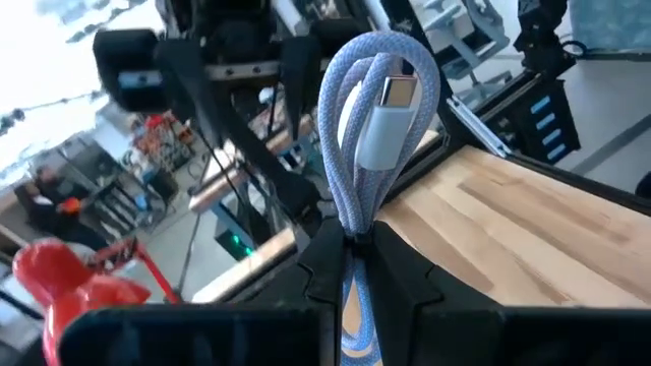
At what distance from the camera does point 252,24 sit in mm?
244

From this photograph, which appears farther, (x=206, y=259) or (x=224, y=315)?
(x=206, y=259)

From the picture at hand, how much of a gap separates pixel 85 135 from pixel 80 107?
41.2 centimetres

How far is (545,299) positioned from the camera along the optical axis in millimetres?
382

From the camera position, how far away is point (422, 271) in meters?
0.072

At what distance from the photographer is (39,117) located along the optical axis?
4.501 m

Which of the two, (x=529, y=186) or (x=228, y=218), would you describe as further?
(x=228, y=218)

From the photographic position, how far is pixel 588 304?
1.159ft

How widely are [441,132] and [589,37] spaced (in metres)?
2.376

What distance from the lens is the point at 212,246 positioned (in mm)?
3616

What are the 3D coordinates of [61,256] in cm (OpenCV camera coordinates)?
(-31.5, 8.3, 38.5)

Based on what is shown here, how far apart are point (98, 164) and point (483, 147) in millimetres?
5737

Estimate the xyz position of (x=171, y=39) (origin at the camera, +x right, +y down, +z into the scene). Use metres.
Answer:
(-0.119, -0.112, 0.248)

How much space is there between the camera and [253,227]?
7.092ft

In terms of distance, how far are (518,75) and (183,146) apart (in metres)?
5.592

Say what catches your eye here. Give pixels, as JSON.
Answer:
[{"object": "looped blue-white cable", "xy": [376, 121]}]

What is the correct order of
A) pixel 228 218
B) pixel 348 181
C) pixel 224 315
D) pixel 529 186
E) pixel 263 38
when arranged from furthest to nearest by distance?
1. pixel 228 218
2. pixel 529 186
3. pixel 263 38
4. pixel 348 181
5. pixel 224 315

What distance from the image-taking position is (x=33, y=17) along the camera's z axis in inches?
167.59
